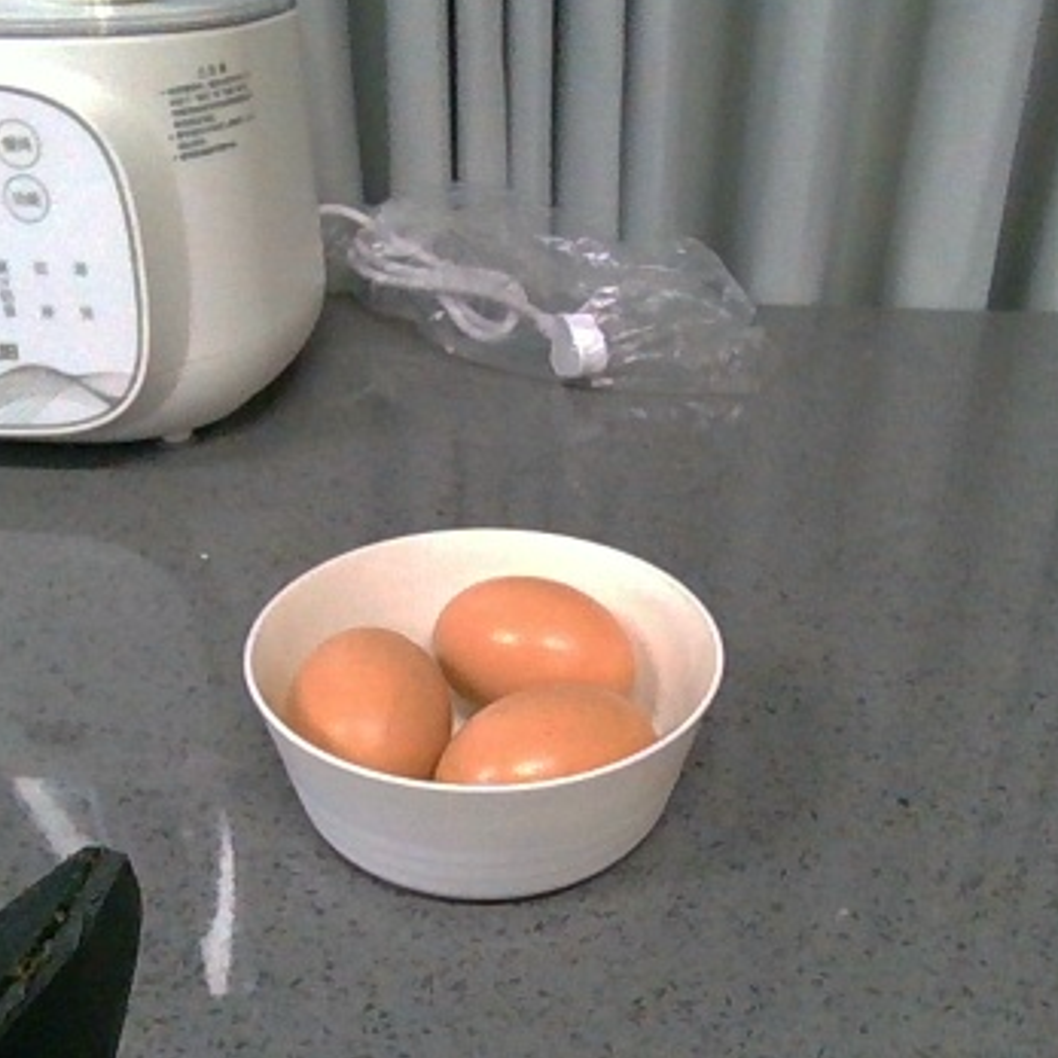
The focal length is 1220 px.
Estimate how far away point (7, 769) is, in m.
0.335
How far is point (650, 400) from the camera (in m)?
0.580
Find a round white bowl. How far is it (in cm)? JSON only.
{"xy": [449, 839], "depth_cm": 27.0}
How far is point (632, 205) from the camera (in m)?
0.697
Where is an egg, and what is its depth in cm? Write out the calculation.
Location: (367, 693)
Opposite edges: (302, 661), (449, 735)
Apparent size = sqrt((449 - 302)^2 + (735 - 661)^2) = 165 px
True size ≈ 4.2 cm
Depth = focal length * true size / apparent size = 1220 * 4.2 / 165 = 31.1 cm
